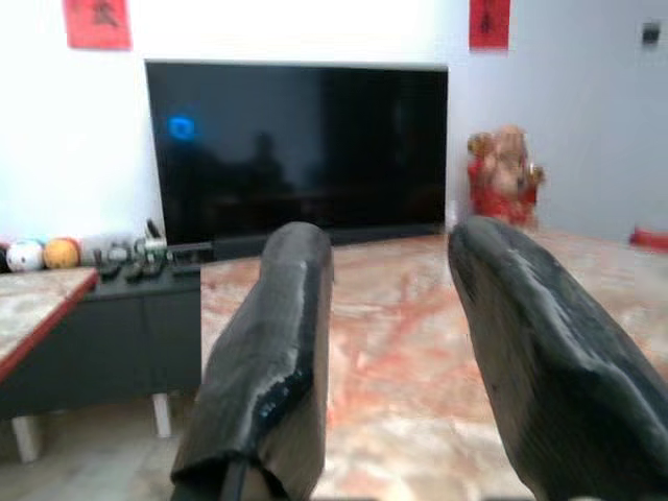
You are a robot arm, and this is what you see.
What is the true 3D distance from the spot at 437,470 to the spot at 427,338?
They're about 213 mm apart.

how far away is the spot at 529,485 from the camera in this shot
Somewhere near 75 mm.

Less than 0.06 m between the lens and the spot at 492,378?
No

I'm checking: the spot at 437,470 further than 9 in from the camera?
Yes

